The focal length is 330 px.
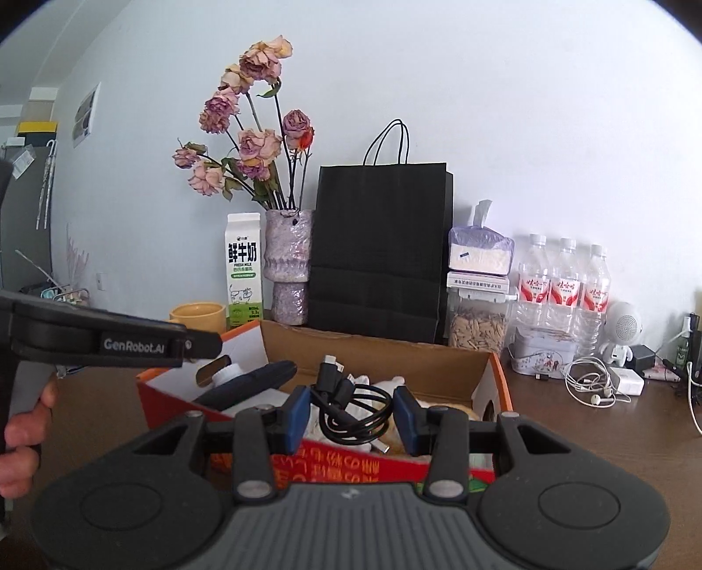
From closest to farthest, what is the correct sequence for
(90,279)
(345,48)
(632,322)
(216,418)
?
(216,418) → (632,322) → (345,48) → (90,279)

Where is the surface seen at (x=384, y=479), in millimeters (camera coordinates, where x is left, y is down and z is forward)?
(-21, 105, 191)

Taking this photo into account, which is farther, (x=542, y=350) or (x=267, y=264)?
(x=267, y=264)

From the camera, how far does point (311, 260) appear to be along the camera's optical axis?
2.085ft

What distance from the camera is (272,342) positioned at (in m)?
0.469

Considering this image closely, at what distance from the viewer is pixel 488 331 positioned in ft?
1.664

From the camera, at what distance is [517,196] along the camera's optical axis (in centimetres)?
53.8

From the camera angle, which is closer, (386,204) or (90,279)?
(386,204)

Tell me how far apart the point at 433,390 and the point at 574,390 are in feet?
0.787

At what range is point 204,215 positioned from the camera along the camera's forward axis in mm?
879

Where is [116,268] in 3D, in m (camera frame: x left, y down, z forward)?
(1.077, -0.222, 1.195)

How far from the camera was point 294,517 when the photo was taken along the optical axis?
1.88 inches

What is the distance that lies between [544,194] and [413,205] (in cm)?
26.8

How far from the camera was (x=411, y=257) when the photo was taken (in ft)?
1.782

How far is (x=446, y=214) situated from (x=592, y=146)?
1.187 ft

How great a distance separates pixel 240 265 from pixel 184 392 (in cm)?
36.6

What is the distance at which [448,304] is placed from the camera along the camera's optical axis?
0.556m

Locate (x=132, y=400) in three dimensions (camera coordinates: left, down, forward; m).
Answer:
(0.285, 0.109, 0.344)

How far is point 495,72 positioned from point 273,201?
548 mm

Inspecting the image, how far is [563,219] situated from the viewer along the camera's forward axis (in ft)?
1.669

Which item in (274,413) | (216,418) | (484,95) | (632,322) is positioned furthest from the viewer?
(484,95)

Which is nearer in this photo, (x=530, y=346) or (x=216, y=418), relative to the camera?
(x=216, y=418)

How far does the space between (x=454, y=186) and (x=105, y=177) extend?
1.548 metres
